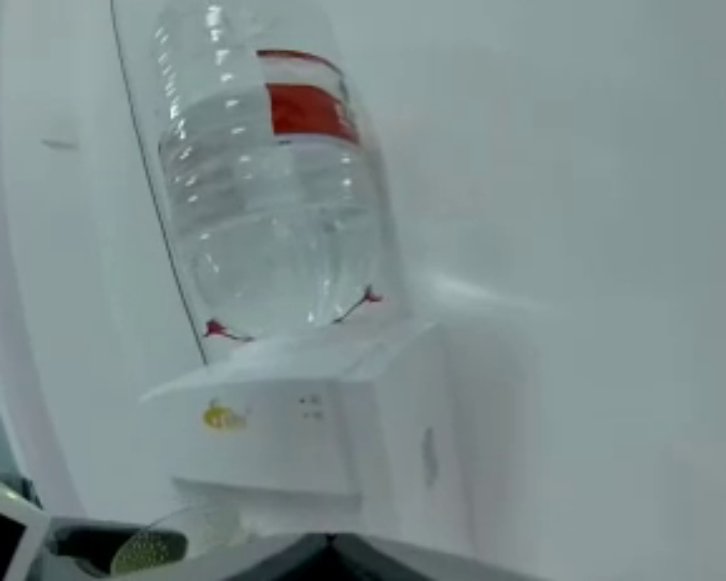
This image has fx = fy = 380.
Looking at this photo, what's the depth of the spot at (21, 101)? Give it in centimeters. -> Around 69.0 centimeters.
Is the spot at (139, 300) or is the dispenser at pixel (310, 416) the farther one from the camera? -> The spot at (139, 300), it's more distant.
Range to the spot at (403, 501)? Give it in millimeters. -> About 292 millimeters from the camera.
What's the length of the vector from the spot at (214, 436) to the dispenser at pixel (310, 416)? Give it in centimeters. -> 11.7 centimeters or so.
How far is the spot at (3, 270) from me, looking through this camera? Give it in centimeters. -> Around 61.7 centimeters.
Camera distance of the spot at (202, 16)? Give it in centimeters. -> Roughly 38.9 centimeters from the viewpoint.
